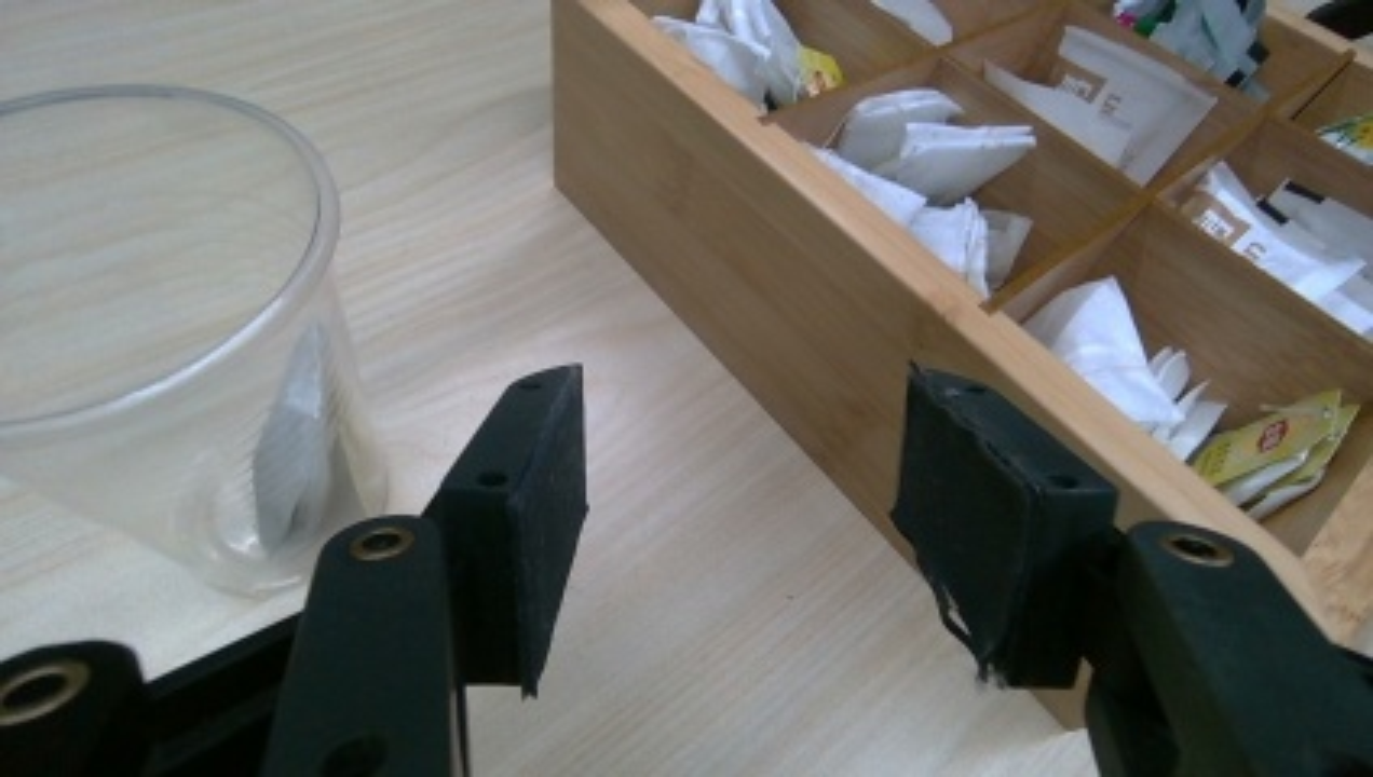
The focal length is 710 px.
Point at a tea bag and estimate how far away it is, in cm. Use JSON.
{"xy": [1079, 325], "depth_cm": 16.6}
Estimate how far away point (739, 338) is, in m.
0.207
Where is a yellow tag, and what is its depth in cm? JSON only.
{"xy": [1274, 438], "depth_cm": 16.0}
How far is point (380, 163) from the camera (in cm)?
25.4
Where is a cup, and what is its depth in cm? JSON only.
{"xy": [182, 419], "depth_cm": 9.6}
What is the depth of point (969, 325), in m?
0.142
